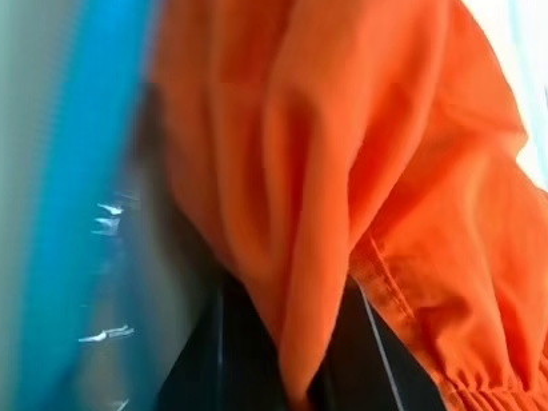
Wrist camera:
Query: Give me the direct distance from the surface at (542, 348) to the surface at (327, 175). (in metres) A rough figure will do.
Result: around 0.08m
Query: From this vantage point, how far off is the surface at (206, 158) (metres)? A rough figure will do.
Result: around 0.07m
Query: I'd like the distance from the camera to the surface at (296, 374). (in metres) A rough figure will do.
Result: around 0.06m
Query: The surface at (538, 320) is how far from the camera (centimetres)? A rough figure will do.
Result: around 11cm
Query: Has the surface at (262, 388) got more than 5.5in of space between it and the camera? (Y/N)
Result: N
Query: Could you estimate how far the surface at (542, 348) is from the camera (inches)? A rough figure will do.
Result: around 4in
